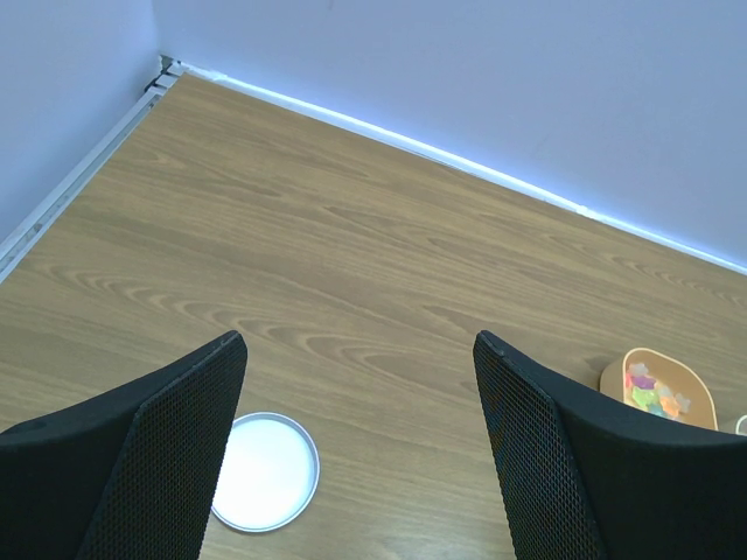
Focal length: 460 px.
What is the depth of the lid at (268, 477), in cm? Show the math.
Real span ≈ 8.5 cm
Opposite edges: (255, 532), (284, 416)
Apparent span = √((284 - 255)² + (532 - 416)²) = 120 px
Distance = focal length · real span / apparent span = 460 · 8.5 / 120 = 32.6 cm
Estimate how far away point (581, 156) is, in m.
0.601
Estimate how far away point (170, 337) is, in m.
0.388
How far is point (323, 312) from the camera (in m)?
0.442
